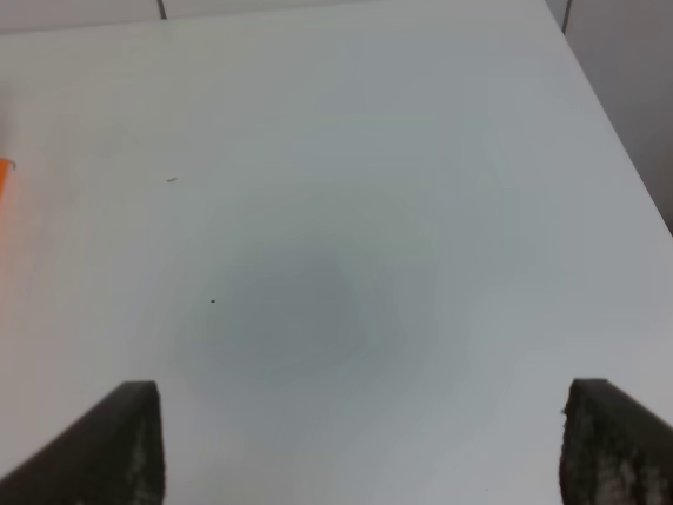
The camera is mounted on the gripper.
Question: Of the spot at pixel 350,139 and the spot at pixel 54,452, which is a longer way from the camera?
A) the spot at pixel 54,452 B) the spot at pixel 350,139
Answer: B)

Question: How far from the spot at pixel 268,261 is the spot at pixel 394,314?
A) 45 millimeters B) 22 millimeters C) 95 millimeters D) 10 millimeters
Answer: C)

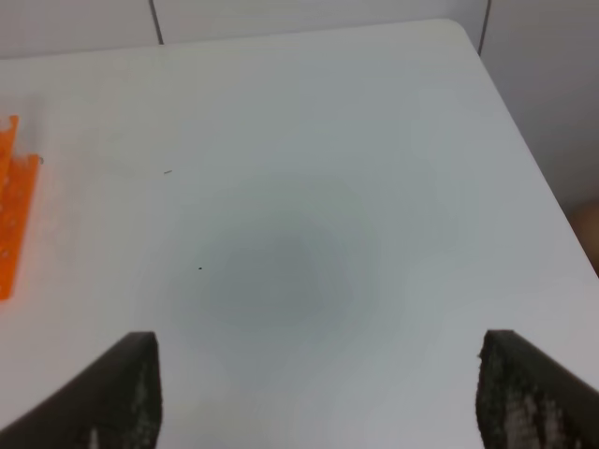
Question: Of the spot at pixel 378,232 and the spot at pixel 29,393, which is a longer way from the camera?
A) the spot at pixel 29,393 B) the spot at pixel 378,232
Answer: B)

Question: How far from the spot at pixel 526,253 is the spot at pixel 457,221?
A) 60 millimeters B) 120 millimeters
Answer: A)

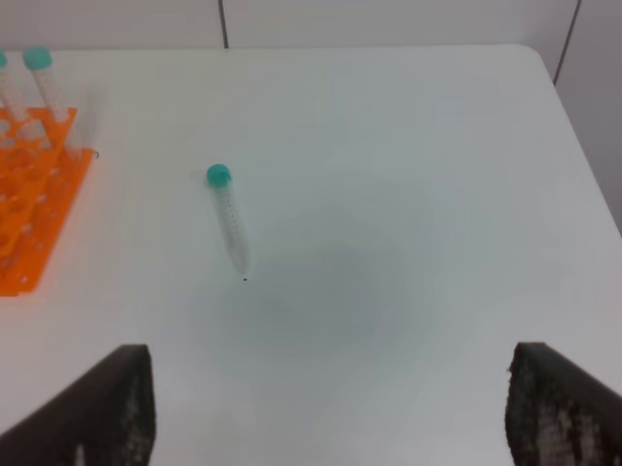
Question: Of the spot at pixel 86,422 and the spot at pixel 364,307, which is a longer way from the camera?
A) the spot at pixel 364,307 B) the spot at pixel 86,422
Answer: A)

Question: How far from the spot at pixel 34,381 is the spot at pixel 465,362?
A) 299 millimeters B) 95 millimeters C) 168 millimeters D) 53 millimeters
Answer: A)

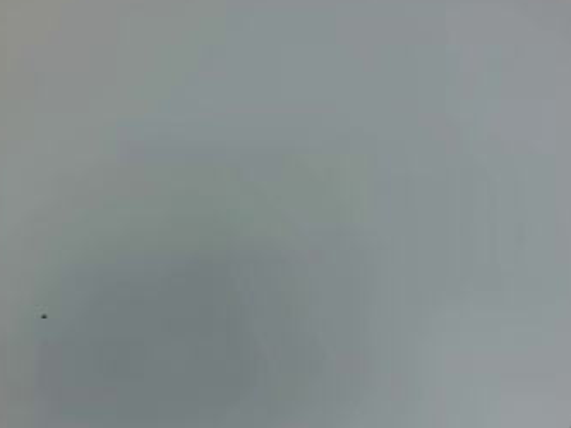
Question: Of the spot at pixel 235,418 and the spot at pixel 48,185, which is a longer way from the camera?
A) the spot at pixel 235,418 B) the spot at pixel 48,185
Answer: B)

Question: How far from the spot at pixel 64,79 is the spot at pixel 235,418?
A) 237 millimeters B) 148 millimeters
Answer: A)

